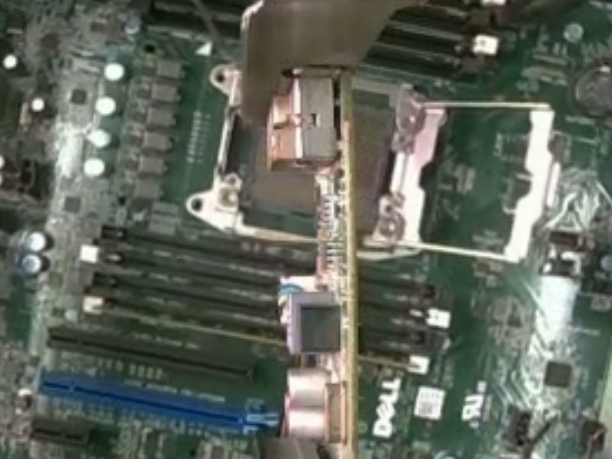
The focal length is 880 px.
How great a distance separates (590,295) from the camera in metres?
0.39

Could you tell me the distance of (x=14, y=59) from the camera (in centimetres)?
36.6

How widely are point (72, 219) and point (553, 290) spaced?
0.21 metres

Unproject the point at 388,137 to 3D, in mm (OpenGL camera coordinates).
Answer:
(35, 39, -382)

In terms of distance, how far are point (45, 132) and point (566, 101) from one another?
0.23m

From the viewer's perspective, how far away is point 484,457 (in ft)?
1.25

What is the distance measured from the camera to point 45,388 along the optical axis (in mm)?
367

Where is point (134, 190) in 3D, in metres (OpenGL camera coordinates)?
(-0.074, 0.016, -0.376)

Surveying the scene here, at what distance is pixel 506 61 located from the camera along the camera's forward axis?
15.28 inches

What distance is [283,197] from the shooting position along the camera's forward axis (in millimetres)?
379

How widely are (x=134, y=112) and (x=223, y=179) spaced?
4.8 cm

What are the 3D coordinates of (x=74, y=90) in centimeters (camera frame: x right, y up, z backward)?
(-9.9, 5.9, -37.6)

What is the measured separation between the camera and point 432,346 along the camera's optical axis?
0.37 meters

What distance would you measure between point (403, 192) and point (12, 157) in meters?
0.17

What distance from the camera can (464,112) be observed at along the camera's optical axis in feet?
1.27

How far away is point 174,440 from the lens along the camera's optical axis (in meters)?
0.37
